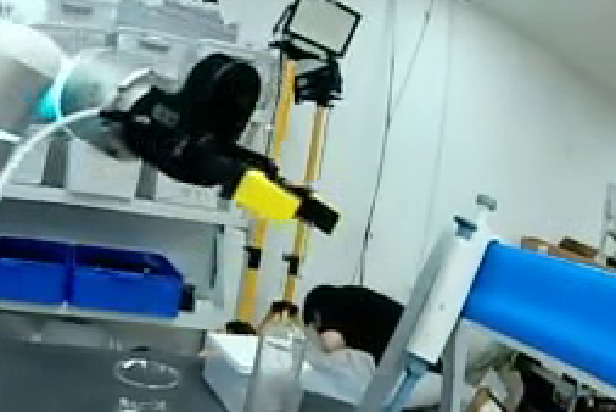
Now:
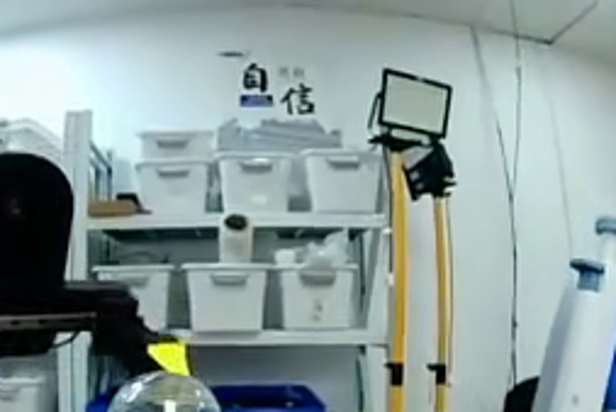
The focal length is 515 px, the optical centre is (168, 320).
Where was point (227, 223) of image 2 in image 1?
hidden
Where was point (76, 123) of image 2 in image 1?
out of view
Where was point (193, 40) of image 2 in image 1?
out of view
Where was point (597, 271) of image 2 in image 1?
[471, 228]
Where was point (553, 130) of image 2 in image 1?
[446, 74]
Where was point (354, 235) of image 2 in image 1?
hidden
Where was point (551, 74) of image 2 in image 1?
[459, 25]
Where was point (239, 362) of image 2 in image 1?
[105, 224]
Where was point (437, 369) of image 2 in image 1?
[291, 260]
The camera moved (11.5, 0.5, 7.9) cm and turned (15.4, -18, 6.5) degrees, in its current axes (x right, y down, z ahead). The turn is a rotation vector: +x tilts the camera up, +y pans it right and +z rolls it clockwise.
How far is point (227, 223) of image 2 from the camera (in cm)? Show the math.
Match in image 1: hidden, so can't triangulate
Depth ≈ 165.8 cm
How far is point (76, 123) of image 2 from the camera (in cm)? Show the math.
Match in image 1: out of view, so can't triangulate
Depth ≈ 184.9 cm
